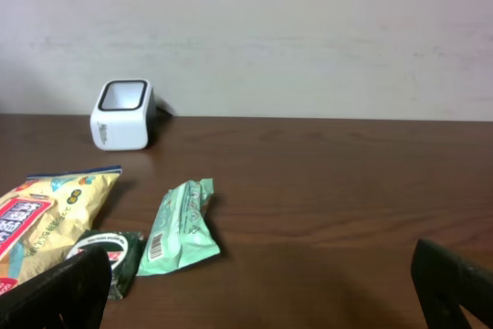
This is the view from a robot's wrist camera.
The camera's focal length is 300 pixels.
fingertip distance (the green packet near (x=182, y=245))	0.20m
